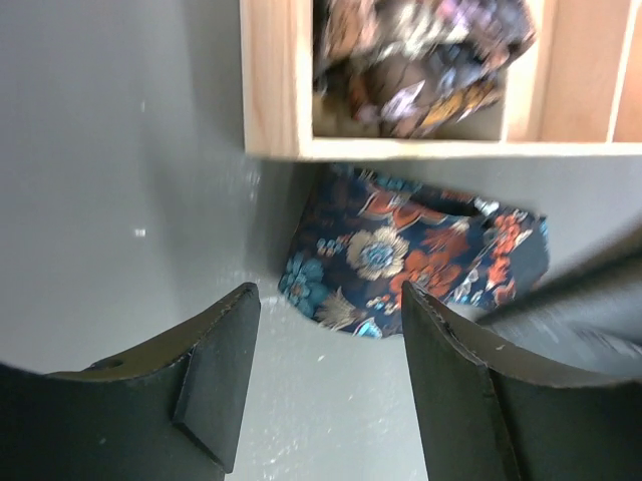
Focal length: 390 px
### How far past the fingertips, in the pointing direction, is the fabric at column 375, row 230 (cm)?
2.4 cm

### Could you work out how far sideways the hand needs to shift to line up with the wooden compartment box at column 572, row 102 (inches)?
right 6.4 in

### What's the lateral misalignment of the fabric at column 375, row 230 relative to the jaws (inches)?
right 0.7 in

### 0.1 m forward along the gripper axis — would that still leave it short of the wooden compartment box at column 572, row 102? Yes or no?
yes

